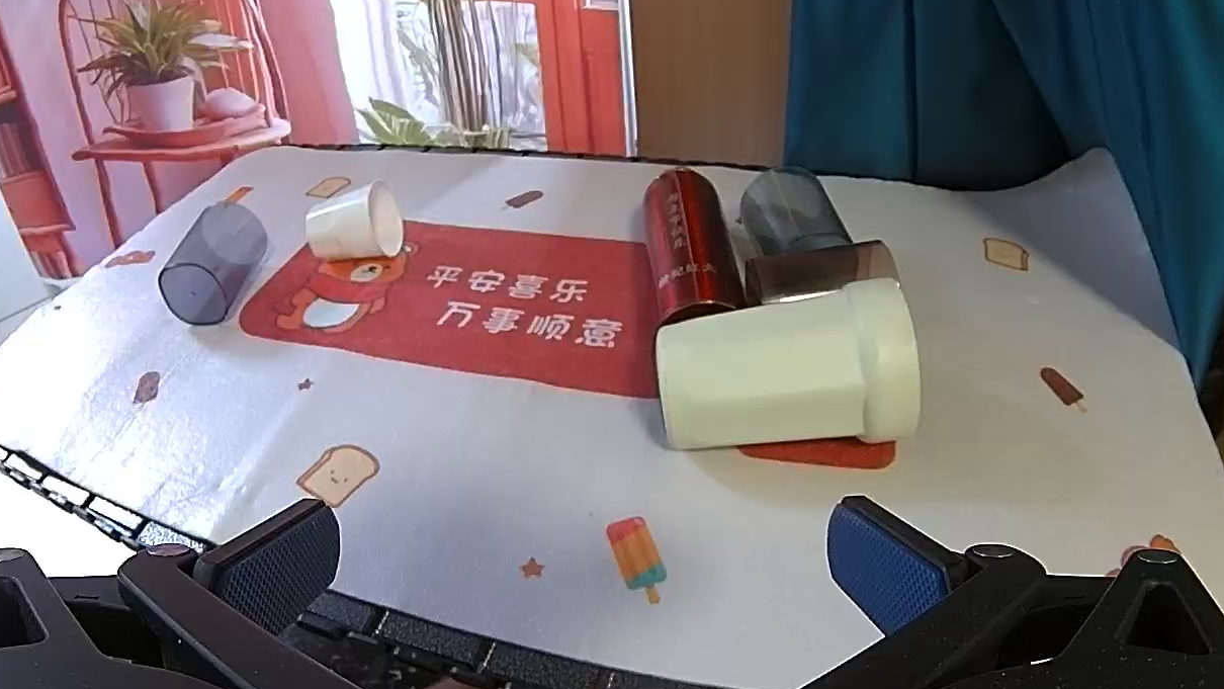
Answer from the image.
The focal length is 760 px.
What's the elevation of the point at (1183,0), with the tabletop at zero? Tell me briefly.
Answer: Measured up from the tabletop, the point at (1183,0) is at 25.4 cm.
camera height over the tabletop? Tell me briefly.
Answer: The lens's height over the tabletop is 32.2 cm.
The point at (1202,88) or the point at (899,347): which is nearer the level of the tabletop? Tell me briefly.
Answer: Of the point at (1202,88) and the point at (899,347), the point at (899,347) is lower.
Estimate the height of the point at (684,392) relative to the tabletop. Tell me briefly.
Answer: Measured up from the tabletop, the point at (684,392) is at 5.3 cm.
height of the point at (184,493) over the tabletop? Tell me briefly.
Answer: The point at (184,493) is 0.0 cm above the tabletop.
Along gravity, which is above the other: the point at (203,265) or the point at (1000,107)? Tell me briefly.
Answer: The one that's higher is the point at (1000,107).
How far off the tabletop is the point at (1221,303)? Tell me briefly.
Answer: Measured up from the tabletop, the point at (1221,303) is at 5.5 cm.
